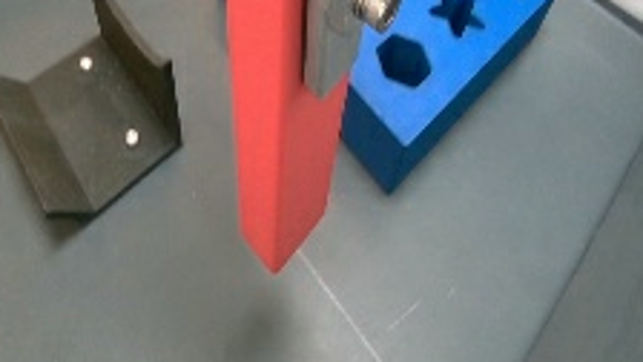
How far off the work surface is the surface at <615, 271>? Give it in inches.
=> ~0.9 inches
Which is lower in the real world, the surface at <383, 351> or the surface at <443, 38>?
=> The surface at <383, 351>
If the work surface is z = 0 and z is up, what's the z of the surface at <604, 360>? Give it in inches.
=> ~1.4 inches
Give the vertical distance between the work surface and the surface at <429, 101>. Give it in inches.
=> ~2.0 inches
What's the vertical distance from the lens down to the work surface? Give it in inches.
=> ~11.7 inches
